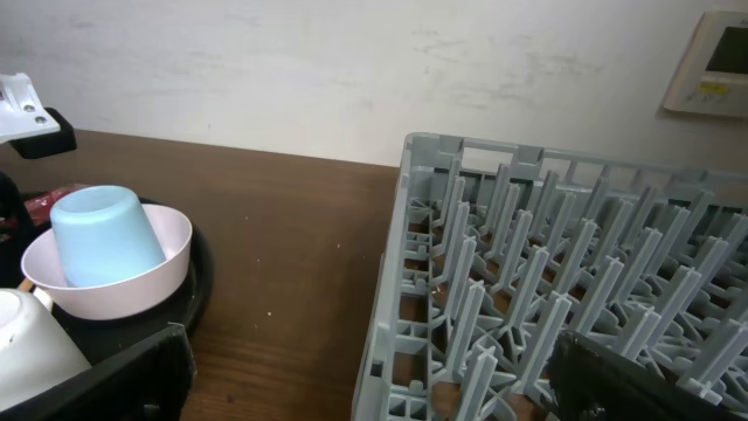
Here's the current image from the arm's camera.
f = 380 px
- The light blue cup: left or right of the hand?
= left
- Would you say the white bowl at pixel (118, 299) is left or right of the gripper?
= left
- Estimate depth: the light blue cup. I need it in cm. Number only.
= 28.0
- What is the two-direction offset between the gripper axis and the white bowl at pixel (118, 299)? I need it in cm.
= 19.0 left, 10.8 down
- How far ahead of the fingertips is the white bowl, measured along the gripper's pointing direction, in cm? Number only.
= 15.5
